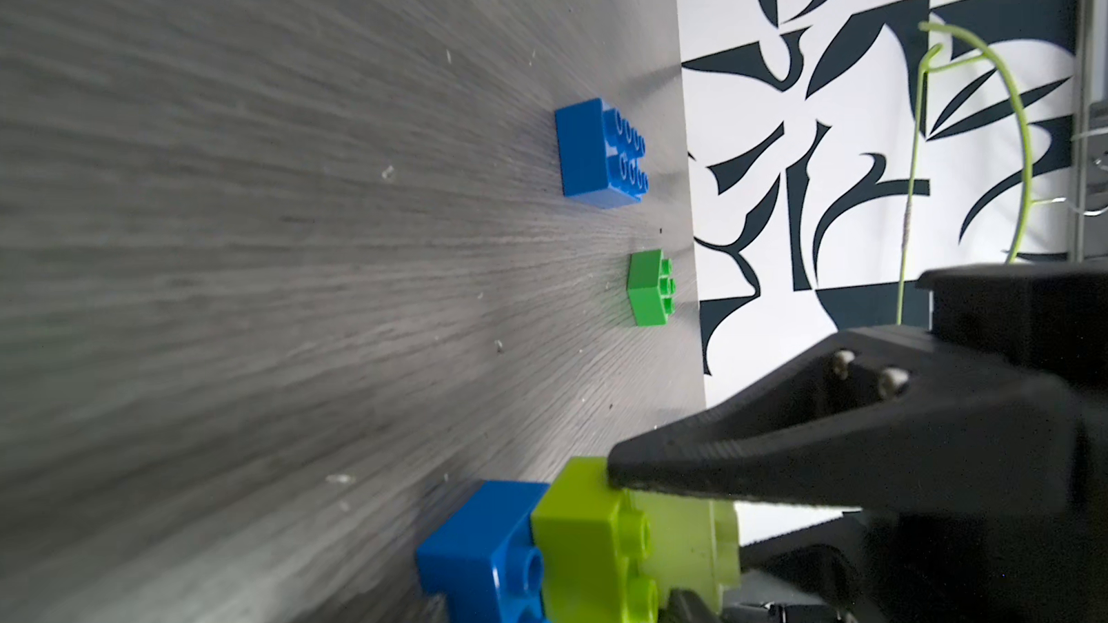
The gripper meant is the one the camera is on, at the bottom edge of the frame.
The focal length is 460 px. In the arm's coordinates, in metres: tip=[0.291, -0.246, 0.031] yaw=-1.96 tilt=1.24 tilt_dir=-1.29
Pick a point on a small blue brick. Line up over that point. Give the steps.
Small blue brick: pixel (484, 583)
Spot straight below the gripper: (547, 619)
Error right in the picture ≈ -0.015 m
Error up in the picture ≈ 0.010 m
Picture right, in the arm's axes = (cos(yaw), sin(yaw)) = (cos(-1.96), sin(-1.96)) = (-0.379, -0.925)
Picture up, in the arm's axes = (-sin(yaw), cos(yaw)) = (0.925, -0.379)
Move = error right × picture right + error up × picture up = -0.015 × (-0.379, -0.925) + 0.010 × (0.925, -0.379) = (0.015, 0.010) m
Target = tip + move = (0.291, -0.246) + (0.015, 0.010) = (0.306, -0.236) m
Distance to move = √(0.015² + 0.010²) = 0.018 m
Already lined up (within 0.02 m)? 0.018 < 0.02, so yes
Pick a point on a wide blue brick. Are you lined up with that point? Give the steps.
Wide blue brick: pixel (598, 154)
Spot straight below the gripper: (547, 619)
Error right in the picture ≈ 0.058 m
Error up in the picture ≈ 0.132 m
Picture right, in the arm's axes = (cos(yaw), sin(yaw)) = (cos(-1.96), sin(-1.96)) = (-0.379, -0.925)
Picture up, in the arm's axes = (-sin(yaw), cos(yaw)) = (0.925, -0.379)
Move = error right × picture right + error up × picture up = 0.058 × (-0.379, -0.925) + 0.132 × (0.925, -0.379) = (0.100, -0.104) m
Target = tip + move = (0.291, -0.246) + (0.100, -0.104) = (0.391, -0.350) m
Distance to move = √(0.100² + (-0.104)²) = 0.144 m
Lined up (within 0.02 m)? 0.144 ≥ 0.02, so no
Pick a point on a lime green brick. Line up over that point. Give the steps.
Lime green brick: pixel (589, 554)
Spot straight below the gripper: (547, 619)
Error right in the picture ≈ 0.001 m
Error up in the picture ≈ 0.013 m
Picture right, in the arm's axes = (cos(yaw), sin(yaw)) = (cos(-1.96), sin(-1.96)) = (-0.379, -0.925)
Picture up, in the arm's axes = (-sin(yaw), cos(yaw)) = (0.925, -0.379)
Move = error right × picture right + error up × picture up = 0.001 × (-0.379, -0.925) + 0.013 × (0.925, -0.379) = (0.012, -0.006) m
Target = tip + move = (0.291, -0.246) + (0.012, -0.006) = (0.303, -0.252) m
Distance to move = √(0.012² + (-0.006)²) = 0.013 m
Already lined up (within 0.02 m)? 0.013 < 0.02, so yes
